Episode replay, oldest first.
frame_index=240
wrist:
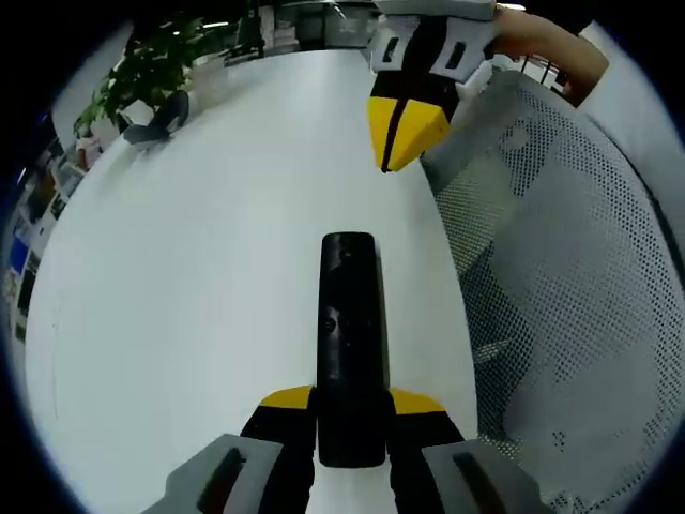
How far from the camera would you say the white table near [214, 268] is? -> The z-distance from the camera to the white table near [214, 268] is 16.0 centimetres.
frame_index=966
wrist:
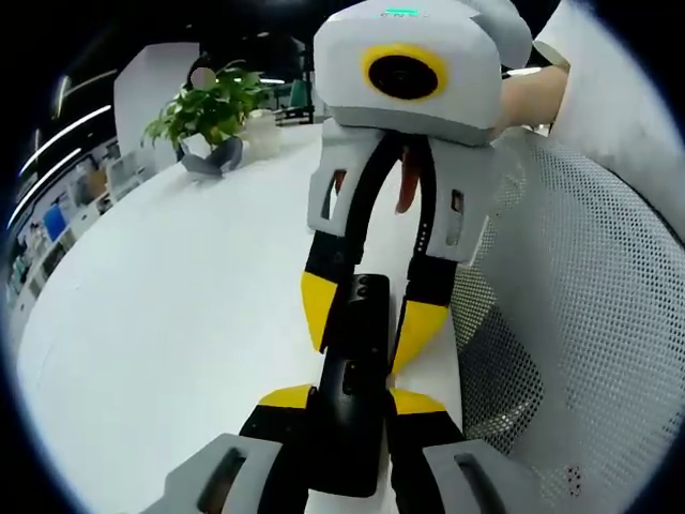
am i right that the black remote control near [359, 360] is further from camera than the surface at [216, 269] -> no
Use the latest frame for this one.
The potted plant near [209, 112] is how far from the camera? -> The potted plant near [209, 112] has a depth from the camera of 37.1 centimetres.
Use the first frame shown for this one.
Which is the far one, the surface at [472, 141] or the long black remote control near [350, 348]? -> Comparing how far the surface at [472, 141] and the long black remote control near [350, 348] are from the camera, the farther is the surface at [472, 141].
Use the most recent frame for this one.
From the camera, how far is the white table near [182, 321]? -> The camera sees the white table near [182, 321] at a depth of 15.6 centimetres.
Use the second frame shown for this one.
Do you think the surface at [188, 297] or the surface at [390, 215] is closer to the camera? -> Between the surface at [390, 215] and the surface at [188, 297], the nearer to the camera turns out to be the surface at [188, 297].
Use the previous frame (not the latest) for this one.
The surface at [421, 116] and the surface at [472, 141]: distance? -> A string stretched from the surface at [421, 116] to the surface at [472, 141] would measure 13.5 centimetres.
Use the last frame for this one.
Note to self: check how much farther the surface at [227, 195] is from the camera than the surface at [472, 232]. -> Compared with the surface at [472, 232], the surface at [227, 195] is farther from the lens by 25.6 centimetres.
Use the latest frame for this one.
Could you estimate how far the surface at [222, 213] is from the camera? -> The scene depth at the surface at [222, 213] is 29.9 centimetres.
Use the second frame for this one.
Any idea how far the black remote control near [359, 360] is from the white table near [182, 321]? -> Measured in 3D, the distance from the black remote control near [359, 360] to the white table near [182, 321] is 15.8 centimetres.
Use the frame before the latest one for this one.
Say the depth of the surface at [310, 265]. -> From the lens, the surface at [310, 265] is about 16.5 centimetres away.
